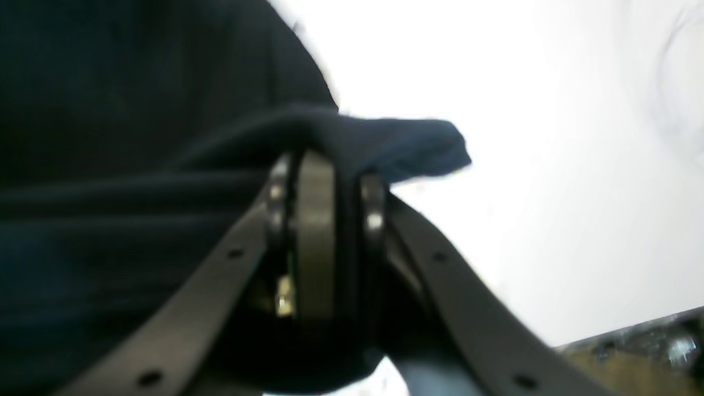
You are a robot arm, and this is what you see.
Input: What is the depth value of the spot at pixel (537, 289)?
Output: 15.0 in
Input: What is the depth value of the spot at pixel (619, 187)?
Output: 16.2 in
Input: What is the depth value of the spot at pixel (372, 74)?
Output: 13.5 in
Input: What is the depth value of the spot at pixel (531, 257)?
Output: 15.0 in
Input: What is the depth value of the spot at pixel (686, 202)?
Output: 17.2 in
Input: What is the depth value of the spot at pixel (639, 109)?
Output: 16.6 in
